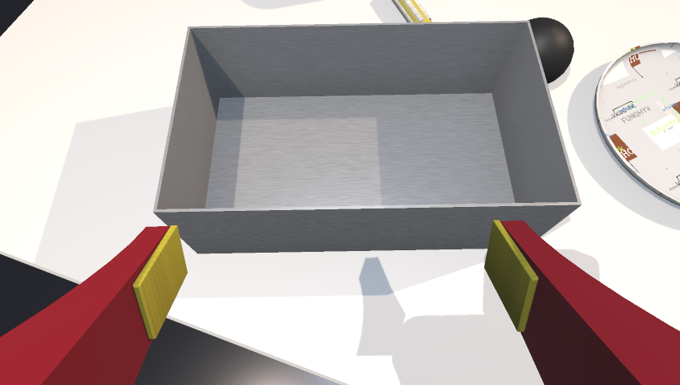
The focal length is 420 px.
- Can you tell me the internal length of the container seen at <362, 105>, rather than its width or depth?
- about 24 cm
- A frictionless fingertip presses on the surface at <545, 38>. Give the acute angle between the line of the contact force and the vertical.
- about 22 degrees
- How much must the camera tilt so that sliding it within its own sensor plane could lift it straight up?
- about 65 degrees
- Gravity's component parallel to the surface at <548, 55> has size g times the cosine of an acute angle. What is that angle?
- about 41 degrees
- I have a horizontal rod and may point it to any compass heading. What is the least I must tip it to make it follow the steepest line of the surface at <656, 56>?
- about 27 degrees
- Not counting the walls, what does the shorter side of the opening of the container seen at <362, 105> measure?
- about 14 cm
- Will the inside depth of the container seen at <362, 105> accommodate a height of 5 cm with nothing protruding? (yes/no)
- yes
